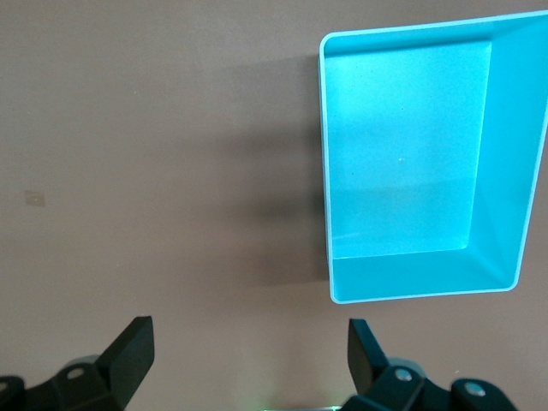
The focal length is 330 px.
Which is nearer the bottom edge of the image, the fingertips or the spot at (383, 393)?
the spot at (383, 393)
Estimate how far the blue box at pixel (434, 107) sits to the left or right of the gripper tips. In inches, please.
right by 8.9
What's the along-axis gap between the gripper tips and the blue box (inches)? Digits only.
11.7
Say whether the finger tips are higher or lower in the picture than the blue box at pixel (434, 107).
lower
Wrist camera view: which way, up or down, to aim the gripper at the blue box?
up
